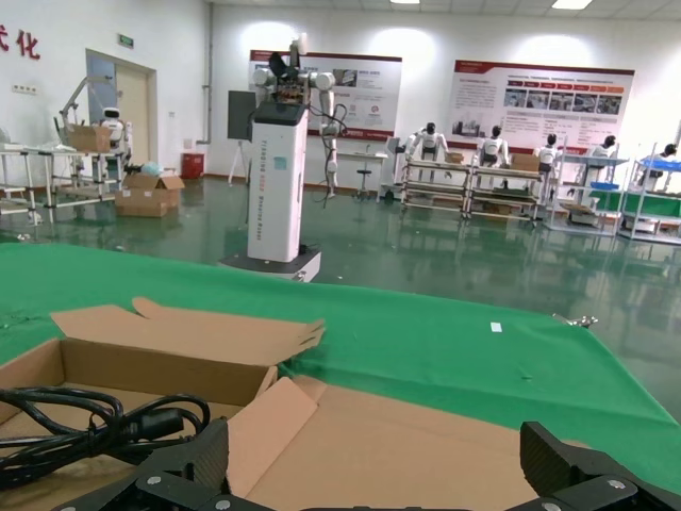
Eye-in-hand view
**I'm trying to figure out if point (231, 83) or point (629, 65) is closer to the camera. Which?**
point (629, 65)

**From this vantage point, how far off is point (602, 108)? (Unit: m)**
6.04m

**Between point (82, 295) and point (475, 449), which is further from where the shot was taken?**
point (82, 295)

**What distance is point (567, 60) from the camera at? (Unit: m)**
6.00m

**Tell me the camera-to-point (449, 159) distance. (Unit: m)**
6.24m

